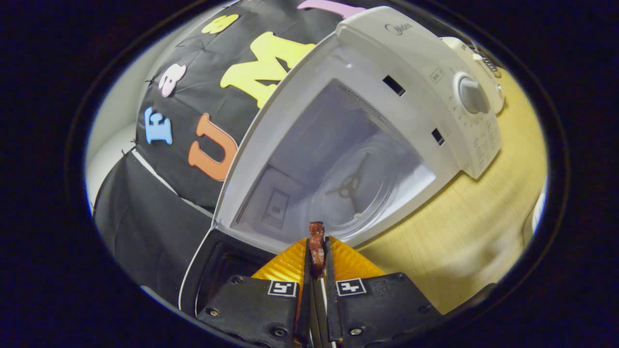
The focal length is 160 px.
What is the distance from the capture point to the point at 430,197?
0.175 m

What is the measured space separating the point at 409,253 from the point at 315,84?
243 mm

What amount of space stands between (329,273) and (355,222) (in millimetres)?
172

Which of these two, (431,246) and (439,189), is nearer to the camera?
(431,246)

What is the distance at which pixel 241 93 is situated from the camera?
18.73 inches

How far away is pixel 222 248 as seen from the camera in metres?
0.172

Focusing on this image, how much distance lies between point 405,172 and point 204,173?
2.859 feet

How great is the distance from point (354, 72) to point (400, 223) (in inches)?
8.98

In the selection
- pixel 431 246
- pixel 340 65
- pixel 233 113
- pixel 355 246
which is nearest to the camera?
pixel 340 65

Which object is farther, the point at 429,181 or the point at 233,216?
the point at 233,216

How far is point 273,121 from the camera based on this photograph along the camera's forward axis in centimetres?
11.9

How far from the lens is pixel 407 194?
0.178 meters

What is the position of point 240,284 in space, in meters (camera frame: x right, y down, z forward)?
(-0.037, 0.063, 0.055)

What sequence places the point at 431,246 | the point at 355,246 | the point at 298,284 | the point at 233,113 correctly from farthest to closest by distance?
the point at 233,113, the point at 355,246, the point at 431,246, the point at 298,284

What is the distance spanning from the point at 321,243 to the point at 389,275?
0.222 feet

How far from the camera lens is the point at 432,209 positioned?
0.164 metres

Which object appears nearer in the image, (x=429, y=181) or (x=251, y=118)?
(x=429, y=181)

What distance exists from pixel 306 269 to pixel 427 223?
17.8 cm

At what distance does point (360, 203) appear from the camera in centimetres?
25.3

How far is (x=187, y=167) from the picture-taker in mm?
675

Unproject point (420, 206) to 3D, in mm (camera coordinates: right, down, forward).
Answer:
(161, 48, 183)

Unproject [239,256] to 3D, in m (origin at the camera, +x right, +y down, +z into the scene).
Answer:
(-0.105, 0.130, 0.180)

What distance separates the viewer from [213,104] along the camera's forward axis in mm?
497
